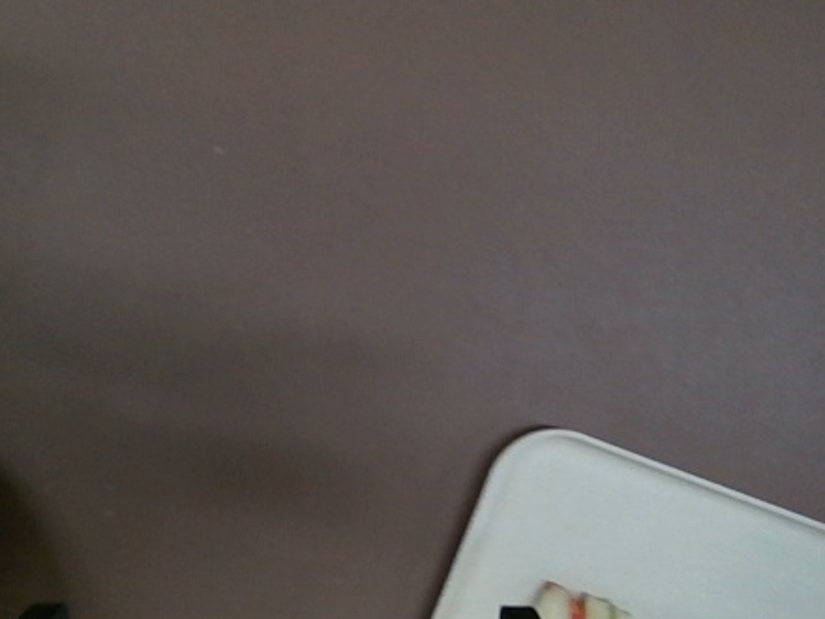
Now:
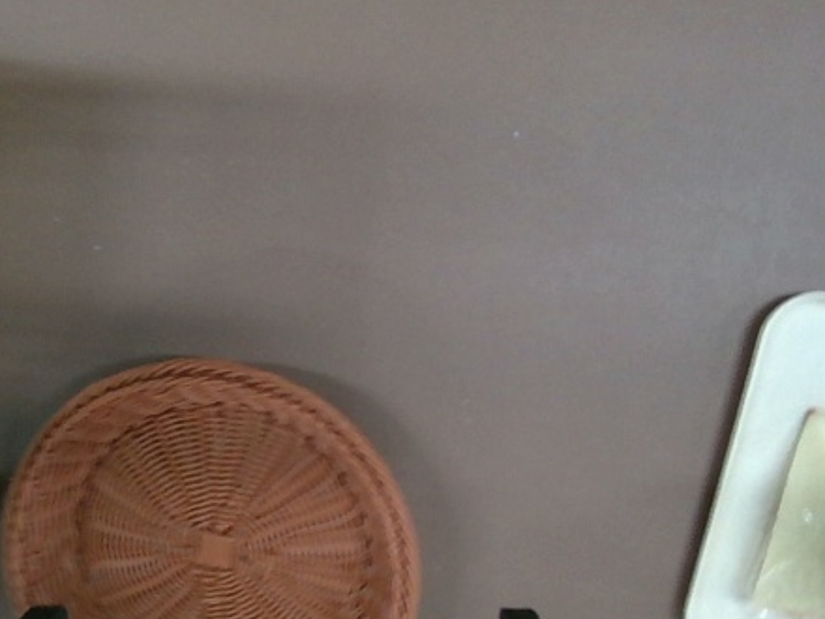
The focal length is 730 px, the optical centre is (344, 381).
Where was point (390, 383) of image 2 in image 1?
[14, 443]
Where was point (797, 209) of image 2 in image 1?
[565, 315]
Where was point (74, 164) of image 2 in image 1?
out of view
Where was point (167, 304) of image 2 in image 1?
out of view
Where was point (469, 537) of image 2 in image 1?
out of view
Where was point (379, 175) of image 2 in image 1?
[38, 167]
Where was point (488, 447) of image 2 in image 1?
[128, 552]
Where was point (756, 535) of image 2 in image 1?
out of view
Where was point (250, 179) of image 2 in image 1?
out of view
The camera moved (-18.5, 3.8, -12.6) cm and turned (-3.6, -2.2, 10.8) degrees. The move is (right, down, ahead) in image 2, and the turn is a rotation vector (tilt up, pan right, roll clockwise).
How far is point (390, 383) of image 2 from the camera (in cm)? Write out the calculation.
Match in image 1: (14, 443)
Lens distortion: small
Without the rotation = (14, 443) rotated by (3.6, 2.2, -10.8) degrees = (62, 453)
Disparity in x = 62 - 390 = -328 px
Pixels from centre = 62 - 344 = -282 px
Depth = (focal length · move right - pixels from centre · move ahead) / disparity = (730 · (-18.5) - (-282) · (-12.6)) / (-328) = (-13505 - 3553.2) / (-328) = -17058.2 / (-328) = 52.0 cm
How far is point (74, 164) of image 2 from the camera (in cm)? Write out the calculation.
Match in image 1: out of view, so can't triangulate
Depth by eye ≈ 51.2 cm
